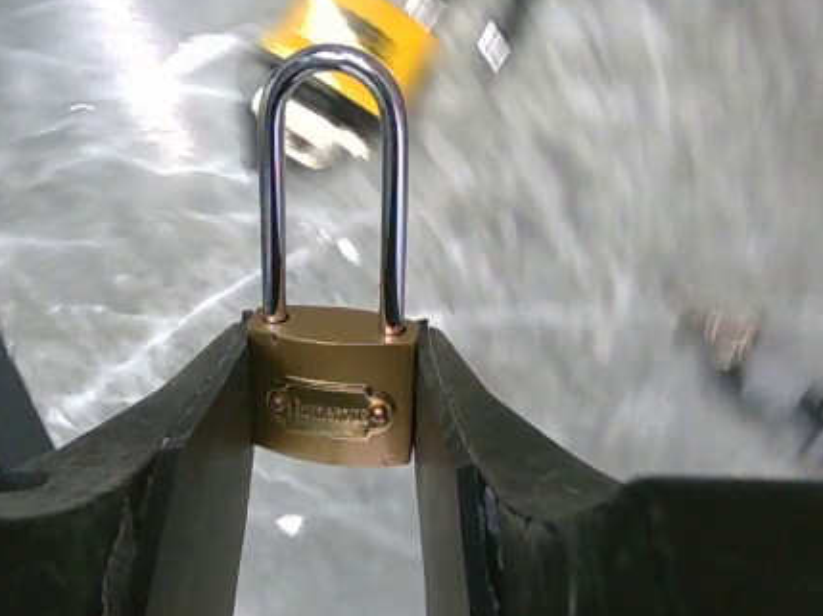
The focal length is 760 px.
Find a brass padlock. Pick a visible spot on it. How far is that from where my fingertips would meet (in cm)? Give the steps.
Where the fingertips would meet: pixel (334, 343), depth ≈ 14.9 cm
Brass padlock: pixel (332, 369), depth ≈ 12.9 cm
Forward = object depth - fingertip depth = 12.9 - 14.9 = -2.0 cm
Right of the fingertips ≈ 0.0 cm
Down from the fingertips ≈ 0.2 cm
Total distance = sqrt(forward^2 + right^2 + down^2) = sqrt((-2.0)^2 + 0.0^2 + 0.2^2) = 2.0 cm
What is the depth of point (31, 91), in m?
0.273
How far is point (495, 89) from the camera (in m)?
0.265
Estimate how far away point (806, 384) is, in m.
0.271
